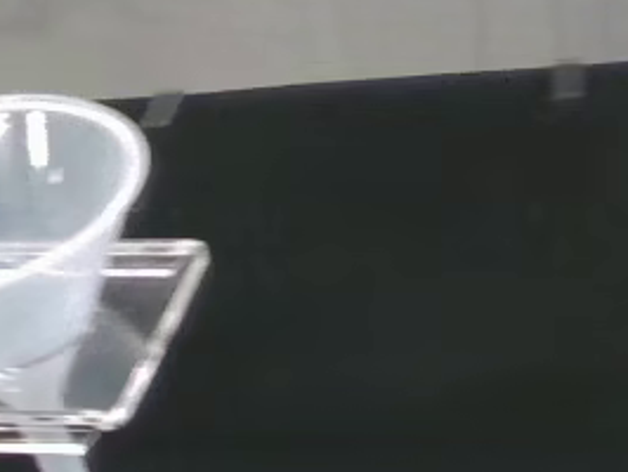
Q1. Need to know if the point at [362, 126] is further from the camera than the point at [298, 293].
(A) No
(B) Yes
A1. B

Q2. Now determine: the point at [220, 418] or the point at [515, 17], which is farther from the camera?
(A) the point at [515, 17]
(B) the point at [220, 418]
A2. A

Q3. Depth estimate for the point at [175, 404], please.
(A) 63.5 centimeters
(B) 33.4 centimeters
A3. A

